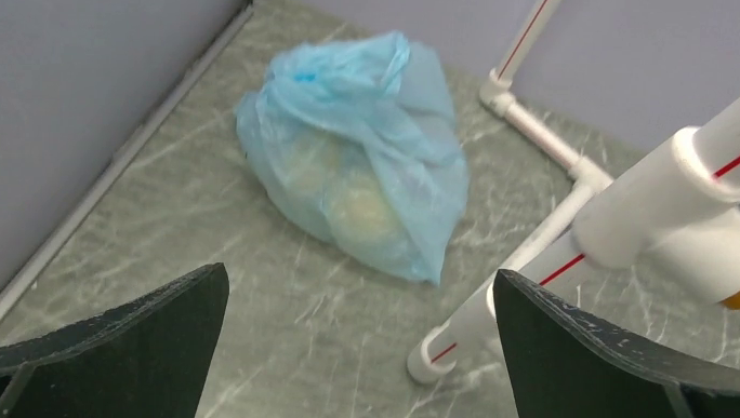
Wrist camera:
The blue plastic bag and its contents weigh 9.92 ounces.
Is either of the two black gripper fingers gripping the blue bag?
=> No, neither is.
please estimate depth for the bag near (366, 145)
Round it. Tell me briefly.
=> 15 inches or so.
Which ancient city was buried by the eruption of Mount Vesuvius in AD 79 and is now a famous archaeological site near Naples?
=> The city was Pompeii.
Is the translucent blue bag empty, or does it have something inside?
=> The blue bag has something inside it.
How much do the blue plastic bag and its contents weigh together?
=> Together they weigh 9.92 ounces.
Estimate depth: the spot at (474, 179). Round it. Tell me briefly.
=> It's about 23 inches away.
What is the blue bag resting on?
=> A grey-green marbled surface
